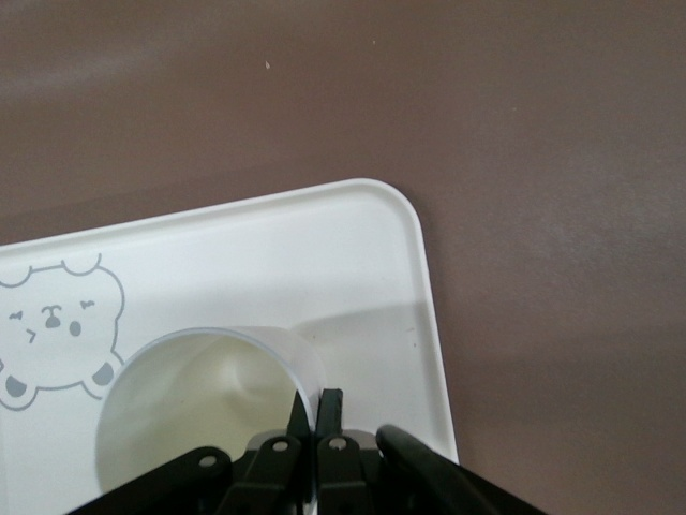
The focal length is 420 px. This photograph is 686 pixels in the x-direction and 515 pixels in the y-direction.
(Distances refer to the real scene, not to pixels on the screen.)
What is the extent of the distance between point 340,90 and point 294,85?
2.8 cm

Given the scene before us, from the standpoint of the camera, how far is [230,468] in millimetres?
112

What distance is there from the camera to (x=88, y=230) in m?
0.255

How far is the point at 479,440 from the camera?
223 millimetres

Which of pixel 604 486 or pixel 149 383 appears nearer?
pixel 149 383

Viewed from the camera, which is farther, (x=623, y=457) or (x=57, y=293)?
(x=57, y=293)

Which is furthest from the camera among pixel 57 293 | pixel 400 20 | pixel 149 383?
pixel 57 293

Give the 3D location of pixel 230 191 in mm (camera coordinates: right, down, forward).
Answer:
(-69, -41, 250)

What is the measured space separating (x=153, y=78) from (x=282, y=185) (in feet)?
0.363

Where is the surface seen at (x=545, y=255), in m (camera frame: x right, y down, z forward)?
(0.107, -0.002, 0.222)

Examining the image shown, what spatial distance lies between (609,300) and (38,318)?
0.340 metres

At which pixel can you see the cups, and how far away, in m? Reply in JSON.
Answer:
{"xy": [204, 413], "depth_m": 0.194}

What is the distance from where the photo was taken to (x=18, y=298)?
266mm

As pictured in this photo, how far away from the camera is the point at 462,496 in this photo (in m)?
0.093

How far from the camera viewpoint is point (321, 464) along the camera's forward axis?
10.7 cm

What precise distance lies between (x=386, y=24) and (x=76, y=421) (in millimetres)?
307

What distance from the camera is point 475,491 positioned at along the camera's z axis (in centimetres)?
9.5

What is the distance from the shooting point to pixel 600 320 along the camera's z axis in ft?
0.710
